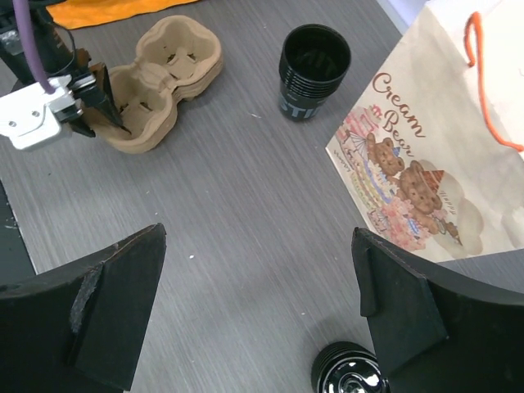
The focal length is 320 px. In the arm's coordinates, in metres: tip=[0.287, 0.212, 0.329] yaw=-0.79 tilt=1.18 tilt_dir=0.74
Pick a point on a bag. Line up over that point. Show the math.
Bag: at (424, 151)
Going straight down, the gripper lands at: (236, 276)
Error right in the picture ≈ 0.176 m
Error up in the picture ≈ 0.109 m
Picture right, in the arm's axes = (cos(yaw), sin(yaw)) = (cos(-0.79), sin(-0.79)) = (0.704, -0.710)
Picture up, in the arm's axes = (-sin(yaw), cos(yaw)) = (0.710, 0.704)
Move = error right * picture right + error up * picture up = 0.176 * (0.704, -0.710) + 0.109 * (0.710, 0.704) = (0.201, -0.048) m
Goal = tip + move = (0.287, 0.212) + (0.201, -0.048) = (0.488, 0.164) m
Length of the move = sqrt(0.201^2 + (-0.048)^2) = 0.207 m
Lined up before the move (within 0.02 m)? 0.207 >= 0.02, so no
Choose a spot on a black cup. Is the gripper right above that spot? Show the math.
Black cup: at (315, 59)
Going straight down, the gripper lands at: (236, 276)
Error right in the picture ≈ 0.103 m
Error up in the picture ≈ 0.303 m
Picture right, in the arm's axes = (cos(yaw), sin(yaw)) = (cos(-0.79), sin(-0.79)) = (0.704, -0.710)
Picture up, in the arm's axes = (-sin(yaw), cos(yaw)) = (0.710, 0.704)
Move = error right * picture right + error up * picture up = 0.103 * (0.704, -0.710) + 0.303 * (0.710, 0.704) = (0.288, 0.140) m
Goal = tip + move = (0.287, 0.212) + (0.288, 0.140) = (0.575, 0.352) m
Length of the move = sqrt(0.288^2 + 0.140^2) = 0.320 m
Lined up (within 0.02 m)? 0.320 >= 0.02, so no
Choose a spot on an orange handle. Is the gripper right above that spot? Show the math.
Orange handle: at (476, 20)
Going straight down, the gripper lands at: (236, 276)
Error right in the picture ≈ 0.120 m
Error up in the picture ≈ 0.121 m
Picture right, in the arm's axes = (cos(yaw), sin(yaw)) = (cos(-0.79), sin(-0.79)) = (0.704, -0.710)
Picture up, in the arm's axes = (-sin(yaw), cos(yaw)) = (0.710, 0.704)
Move = error right * picture right + error up * picture up = 0.120 * (0.704, -0.710) + 0.121 * (0.710, 0.704) = (0.170, 0.000) m
Goal = tip + move = (0.287, 0.212) + (0.170, 0.000) = (0.457, 0.212) m
Length of the move = sqrt(0.170^2 + 0.000^2) = 0.170 m
Lined up (within 0.02 m)? 0.170 >= 0.02, so no
